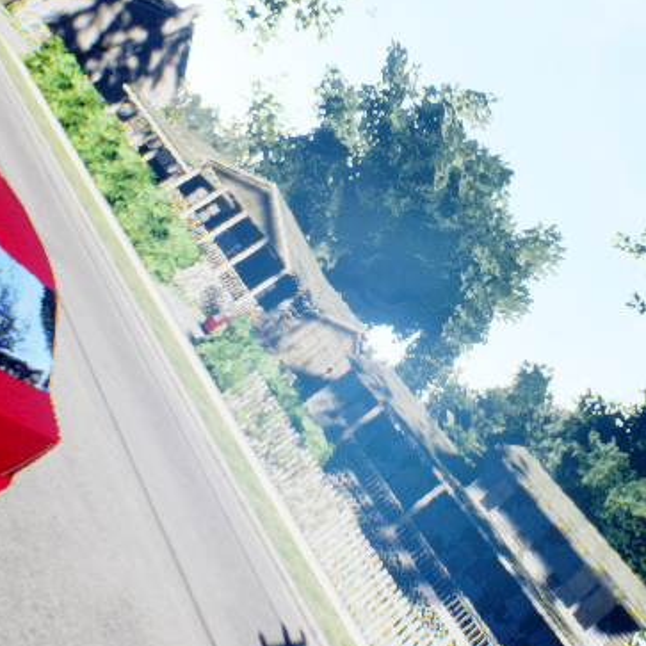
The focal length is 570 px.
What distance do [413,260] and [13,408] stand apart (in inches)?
2482

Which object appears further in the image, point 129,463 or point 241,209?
point 241,209

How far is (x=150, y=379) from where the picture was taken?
12.1 metres

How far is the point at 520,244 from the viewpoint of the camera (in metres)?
64.2

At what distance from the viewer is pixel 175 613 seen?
22.3ft

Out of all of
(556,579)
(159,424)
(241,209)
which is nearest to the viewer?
(159,424)

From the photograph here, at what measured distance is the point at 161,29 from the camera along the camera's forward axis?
5083 centimetres

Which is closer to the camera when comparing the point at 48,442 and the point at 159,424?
the point at 48,442

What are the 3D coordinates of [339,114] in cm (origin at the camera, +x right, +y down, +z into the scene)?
(231, -2455, 6671)

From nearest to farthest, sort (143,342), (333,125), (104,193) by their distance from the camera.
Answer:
1. (143,342)
2. (104,193)
3. (333,125)

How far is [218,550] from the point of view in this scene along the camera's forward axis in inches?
360

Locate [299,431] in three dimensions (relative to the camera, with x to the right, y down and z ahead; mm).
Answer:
(-490, 2951, 16081)

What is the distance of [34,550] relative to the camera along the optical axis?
544cm

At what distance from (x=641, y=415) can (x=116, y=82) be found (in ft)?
190

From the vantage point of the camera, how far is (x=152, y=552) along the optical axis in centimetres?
727

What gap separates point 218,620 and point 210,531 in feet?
6.45

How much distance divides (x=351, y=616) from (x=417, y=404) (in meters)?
25.4

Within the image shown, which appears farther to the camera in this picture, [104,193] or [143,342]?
[104,193]

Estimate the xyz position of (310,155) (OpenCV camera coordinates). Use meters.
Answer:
(-1.04, -21.16, 72.26)

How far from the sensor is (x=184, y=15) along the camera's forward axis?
50.8 meters

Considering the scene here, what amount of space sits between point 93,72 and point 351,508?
140 ft

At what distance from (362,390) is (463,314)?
27.9 metres

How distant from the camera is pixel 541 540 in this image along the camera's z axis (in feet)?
93.6
